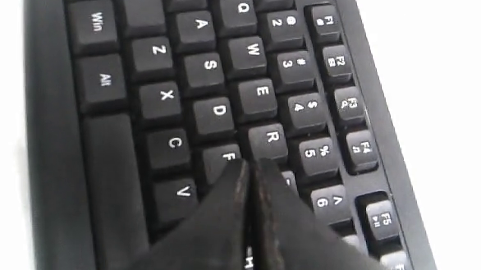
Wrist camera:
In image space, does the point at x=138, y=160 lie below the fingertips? no
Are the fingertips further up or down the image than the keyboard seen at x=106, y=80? down
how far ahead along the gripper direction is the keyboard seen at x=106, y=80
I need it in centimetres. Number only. 4.7
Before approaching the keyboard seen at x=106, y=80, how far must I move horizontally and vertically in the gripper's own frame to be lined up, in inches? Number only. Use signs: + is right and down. [-2.1, -1.0]
